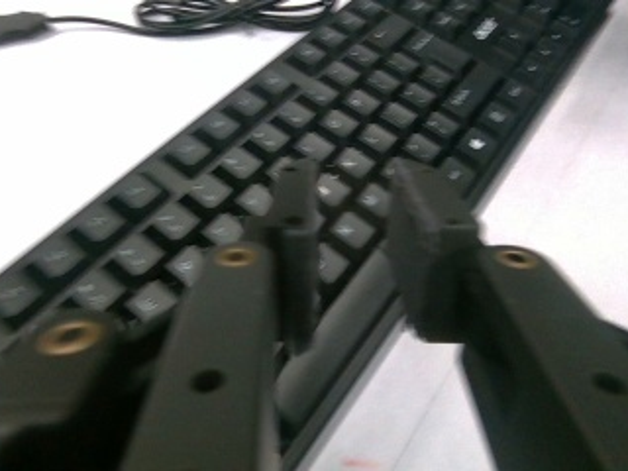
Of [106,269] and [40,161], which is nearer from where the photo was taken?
[106,269]

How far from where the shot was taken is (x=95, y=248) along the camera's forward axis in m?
0.164

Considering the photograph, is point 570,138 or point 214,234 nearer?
point 214,234

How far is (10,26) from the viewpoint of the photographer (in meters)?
0.243

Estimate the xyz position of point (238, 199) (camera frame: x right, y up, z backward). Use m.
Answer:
(-0.032, 0.015, -0.181)

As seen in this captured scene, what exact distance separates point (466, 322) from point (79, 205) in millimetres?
179

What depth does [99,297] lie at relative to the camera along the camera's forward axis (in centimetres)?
15.3

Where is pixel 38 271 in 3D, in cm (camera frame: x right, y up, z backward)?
(-10.1, -1.3, -15.7)

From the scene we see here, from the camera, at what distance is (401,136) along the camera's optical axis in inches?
7.91

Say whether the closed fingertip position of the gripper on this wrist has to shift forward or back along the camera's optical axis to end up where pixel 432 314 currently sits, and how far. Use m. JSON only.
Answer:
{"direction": "back", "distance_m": 0.019}

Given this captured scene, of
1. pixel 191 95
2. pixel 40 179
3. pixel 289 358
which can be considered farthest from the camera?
pixel 191 95

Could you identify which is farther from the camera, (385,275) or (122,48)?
(122,48)

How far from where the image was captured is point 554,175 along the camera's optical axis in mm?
220

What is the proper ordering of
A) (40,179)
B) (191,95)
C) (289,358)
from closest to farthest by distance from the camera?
(289,358)
(40,179)
(191,95)

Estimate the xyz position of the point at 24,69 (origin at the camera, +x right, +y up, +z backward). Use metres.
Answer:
(-0.159, 0.091, -0.236)

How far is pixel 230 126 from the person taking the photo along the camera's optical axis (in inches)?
7.63

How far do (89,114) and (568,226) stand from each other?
0.248 meters

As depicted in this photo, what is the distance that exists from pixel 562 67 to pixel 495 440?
0.795 feet

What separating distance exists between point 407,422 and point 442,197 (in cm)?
10.0

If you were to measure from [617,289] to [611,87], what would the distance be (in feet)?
0.472

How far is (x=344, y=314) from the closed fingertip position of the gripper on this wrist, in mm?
61

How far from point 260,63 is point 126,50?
0.256 ft

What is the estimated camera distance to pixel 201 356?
0.053m

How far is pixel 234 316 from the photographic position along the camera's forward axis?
0.060 m

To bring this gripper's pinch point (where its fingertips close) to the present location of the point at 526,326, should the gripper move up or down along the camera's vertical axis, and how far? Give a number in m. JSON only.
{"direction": "down", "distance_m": 0.018}

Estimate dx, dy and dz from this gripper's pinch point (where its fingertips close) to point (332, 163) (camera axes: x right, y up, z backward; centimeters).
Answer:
(0.1, 2.8, -8.6)

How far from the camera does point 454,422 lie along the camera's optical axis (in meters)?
0.157
